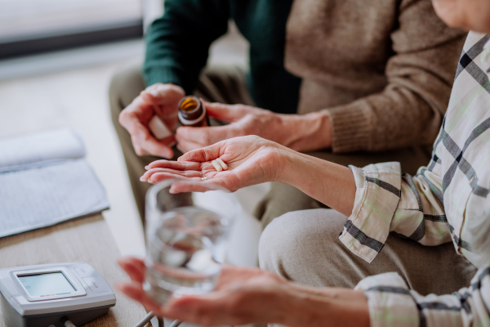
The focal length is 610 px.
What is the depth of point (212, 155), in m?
0.731
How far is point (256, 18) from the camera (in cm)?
99.5
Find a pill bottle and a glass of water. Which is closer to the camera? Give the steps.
Pill bottle: pixel (193, 112), depth ~ 83.8 cm
Glass of water: pixel (186, 239), depth ~ 57.4 cm
Comparison: 57.4 < 83.8
Answer: glass of water
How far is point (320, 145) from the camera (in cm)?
91.3
